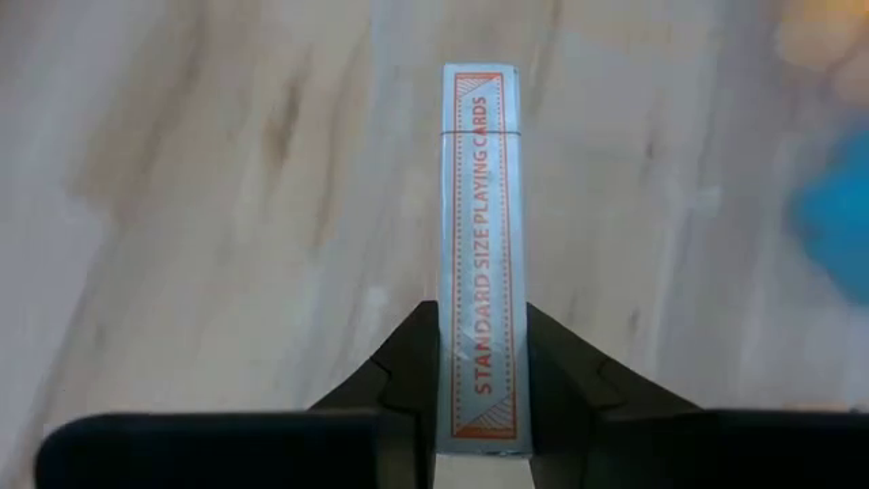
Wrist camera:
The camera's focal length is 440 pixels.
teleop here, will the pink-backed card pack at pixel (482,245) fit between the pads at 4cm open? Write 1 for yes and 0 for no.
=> 1
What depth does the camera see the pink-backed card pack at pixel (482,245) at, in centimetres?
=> 9.2cm
